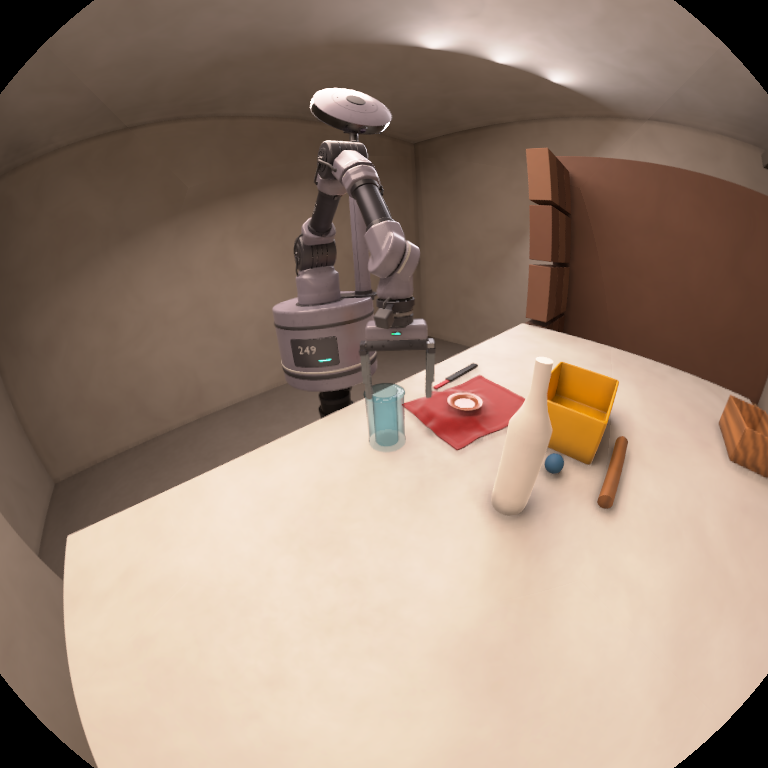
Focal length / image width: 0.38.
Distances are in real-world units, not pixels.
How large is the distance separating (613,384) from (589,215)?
1.565m

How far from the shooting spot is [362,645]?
0.904 ft

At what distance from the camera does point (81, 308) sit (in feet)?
4.073

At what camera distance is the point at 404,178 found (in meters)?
2.854

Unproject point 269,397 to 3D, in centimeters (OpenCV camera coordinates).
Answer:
(-104.1, 12.3, 249.6)

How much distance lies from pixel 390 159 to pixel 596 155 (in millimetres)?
2201

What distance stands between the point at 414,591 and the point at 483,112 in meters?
3.286

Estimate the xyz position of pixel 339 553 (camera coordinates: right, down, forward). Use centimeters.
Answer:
(-7.3, 28.0, 41.9)

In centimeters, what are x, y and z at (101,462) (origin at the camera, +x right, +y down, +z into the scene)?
(-241.7, 67.2, 157.2)

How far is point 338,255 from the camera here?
2.678 metres

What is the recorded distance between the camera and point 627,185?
108.7 cm

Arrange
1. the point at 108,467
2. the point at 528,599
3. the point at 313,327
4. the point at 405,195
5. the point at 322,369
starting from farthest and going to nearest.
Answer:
the point at 405,195 > the point at 108,467 > the point at 322,369 > the point at 313,327 > the point at 528,599

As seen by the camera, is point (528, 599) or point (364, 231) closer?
point (528, 599)

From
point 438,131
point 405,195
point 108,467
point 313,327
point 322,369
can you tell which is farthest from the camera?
point 405,195

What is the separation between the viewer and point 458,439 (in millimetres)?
672

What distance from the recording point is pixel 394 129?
229.3 centimetres

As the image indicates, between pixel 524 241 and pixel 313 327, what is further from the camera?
pixel 524 241

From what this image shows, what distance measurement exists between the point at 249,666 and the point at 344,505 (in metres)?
0.343

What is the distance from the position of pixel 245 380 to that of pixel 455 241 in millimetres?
2671

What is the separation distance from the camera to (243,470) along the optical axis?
60.4cm

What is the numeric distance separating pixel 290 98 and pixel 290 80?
29.9cm

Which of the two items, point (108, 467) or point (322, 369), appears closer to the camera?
point (322, 369)

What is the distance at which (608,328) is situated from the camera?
1.602 metres
